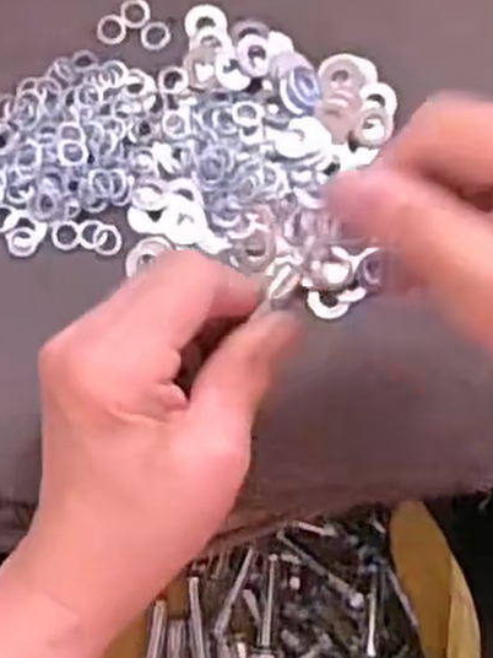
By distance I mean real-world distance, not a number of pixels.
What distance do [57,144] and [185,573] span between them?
0.762ft

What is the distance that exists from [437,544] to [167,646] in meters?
0.153

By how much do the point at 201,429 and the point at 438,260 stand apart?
3.32 inches

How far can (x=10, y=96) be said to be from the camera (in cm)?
36.8

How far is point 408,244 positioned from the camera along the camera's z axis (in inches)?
10.56

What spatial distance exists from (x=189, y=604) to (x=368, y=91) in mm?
263

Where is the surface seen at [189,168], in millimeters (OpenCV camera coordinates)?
(-23, -62, 372)

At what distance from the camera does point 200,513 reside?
281 millimetres

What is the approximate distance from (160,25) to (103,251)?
0.097m

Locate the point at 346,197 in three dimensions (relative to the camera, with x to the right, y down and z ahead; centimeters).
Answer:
(2.8, -3.6, 27.0)

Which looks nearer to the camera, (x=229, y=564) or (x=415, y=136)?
(x=415, y=136)

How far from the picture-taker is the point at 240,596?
476 mm

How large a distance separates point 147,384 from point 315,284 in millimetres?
124

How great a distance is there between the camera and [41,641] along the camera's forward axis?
0.893 feet

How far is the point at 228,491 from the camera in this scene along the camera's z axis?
0.940ft

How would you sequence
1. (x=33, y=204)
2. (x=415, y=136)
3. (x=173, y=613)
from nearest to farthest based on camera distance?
1. (x=415, y=136)
2. (x=33, y=204)
3. (x=173, y=613)

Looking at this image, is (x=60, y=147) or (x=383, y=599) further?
(x=383, y=599)

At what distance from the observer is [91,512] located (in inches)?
10.56

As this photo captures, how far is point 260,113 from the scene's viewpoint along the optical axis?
38.3 cm

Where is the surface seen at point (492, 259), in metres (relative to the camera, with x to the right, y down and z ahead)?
(0.066, -0.018, 0.264)

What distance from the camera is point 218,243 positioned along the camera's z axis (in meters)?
0.371

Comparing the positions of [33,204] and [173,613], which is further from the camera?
[173,613]

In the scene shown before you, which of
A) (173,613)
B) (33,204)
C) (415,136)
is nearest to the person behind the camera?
(415,136)
